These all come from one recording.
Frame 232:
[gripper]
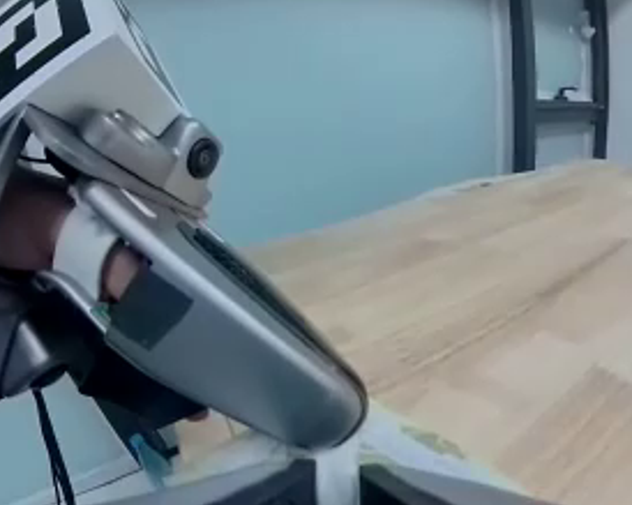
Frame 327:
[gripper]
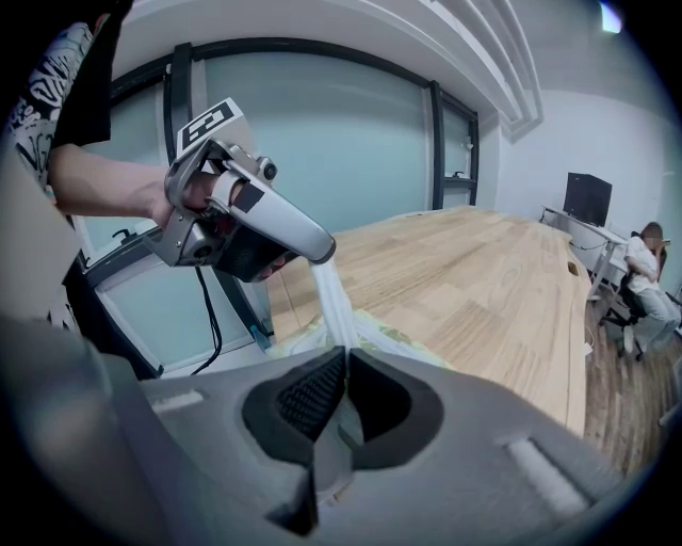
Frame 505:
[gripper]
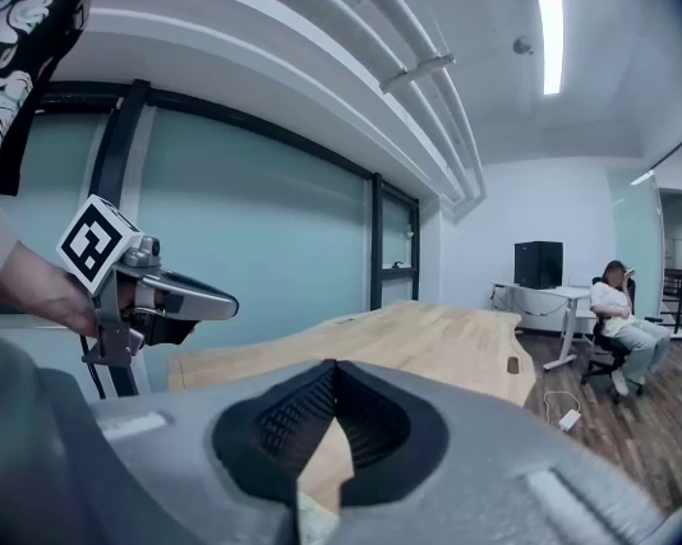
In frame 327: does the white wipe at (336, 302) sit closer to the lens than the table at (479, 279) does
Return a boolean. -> true
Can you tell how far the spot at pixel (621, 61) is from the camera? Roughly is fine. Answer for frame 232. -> The distance between the camera and the spot at pixel (621, 61) comes out to 1519 millimeters.
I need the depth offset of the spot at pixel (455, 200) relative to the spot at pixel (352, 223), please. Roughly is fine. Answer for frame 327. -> Relative to the spot at pixel (352, 223), the spot at pixel (455, 200) is further back by 523 millimeters.
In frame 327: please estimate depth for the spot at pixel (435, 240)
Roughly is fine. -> Measured from the camera, the spot at pixel (435, 240) is 448 millimeters away.
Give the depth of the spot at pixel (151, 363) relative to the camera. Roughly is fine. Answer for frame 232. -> Seen from the camera, the spot at pixel (151, 363) lies at a depth of 85 millimeters.
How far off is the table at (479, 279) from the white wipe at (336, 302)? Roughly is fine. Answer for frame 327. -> The white wipe at (336, 302) and the table at (479, 279) are 308 millimeters apart.
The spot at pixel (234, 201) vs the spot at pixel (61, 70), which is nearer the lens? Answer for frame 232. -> Of the spot at pixel (234, 201) and the spot at pixel (61, 70), the shallower in depth is the spot at pixel (61, 70).
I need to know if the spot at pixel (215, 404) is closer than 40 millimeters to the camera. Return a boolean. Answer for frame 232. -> false
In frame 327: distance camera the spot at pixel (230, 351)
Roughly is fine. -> The spot at pixel (230, 351) sits 993 millimeters from the camera.
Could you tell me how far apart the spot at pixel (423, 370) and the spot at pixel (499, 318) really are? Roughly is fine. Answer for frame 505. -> Between the spot at pixel (423, 370) and the spot at pixel (499, 318), the distance is 738 millimeters.
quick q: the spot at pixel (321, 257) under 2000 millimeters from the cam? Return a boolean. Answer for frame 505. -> true
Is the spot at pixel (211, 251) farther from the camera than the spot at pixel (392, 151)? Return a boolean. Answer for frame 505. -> false
